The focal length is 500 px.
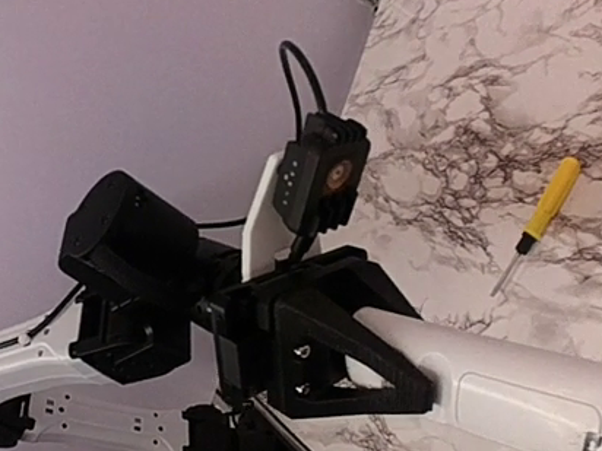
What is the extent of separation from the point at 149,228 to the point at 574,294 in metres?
0.342

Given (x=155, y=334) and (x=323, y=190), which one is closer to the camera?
(x=323, y=190)

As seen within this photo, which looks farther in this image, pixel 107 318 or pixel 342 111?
pixel 342 111

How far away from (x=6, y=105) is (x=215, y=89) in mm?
324

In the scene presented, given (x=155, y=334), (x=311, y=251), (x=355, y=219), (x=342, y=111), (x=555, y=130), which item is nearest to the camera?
(x=311, y=251)

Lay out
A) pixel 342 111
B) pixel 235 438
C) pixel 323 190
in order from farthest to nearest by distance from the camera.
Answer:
pixel 342 111 → pixel 235 438 → pixel 323 190

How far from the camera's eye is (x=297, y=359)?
0.228m

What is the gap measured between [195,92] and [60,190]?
10.03 inches

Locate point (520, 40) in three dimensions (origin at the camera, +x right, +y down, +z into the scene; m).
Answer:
(0.255, -0.213, 0.519)

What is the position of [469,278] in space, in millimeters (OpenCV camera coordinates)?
(171, 52, 489)

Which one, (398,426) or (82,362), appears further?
(398,426)

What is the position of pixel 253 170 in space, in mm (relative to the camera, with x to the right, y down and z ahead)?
(-77, -91, 816)

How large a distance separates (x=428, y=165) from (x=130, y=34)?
18.70 inches

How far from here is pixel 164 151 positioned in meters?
0.742

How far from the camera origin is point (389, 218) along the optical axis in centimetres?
62.3

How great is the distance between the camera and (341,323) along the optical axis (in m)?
0.218

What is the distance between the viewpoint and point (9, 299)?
650 millimetres

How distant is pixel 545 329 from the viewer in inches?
15.61

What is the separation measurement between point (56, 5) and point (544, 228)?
2.293 feet

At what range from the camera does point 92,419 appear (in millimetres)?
494

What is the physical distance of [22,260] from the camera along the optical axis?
25.82 inches

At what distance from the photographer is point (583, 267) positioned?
0.385 metres

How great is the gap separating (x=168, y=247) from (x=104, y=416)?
0.335m
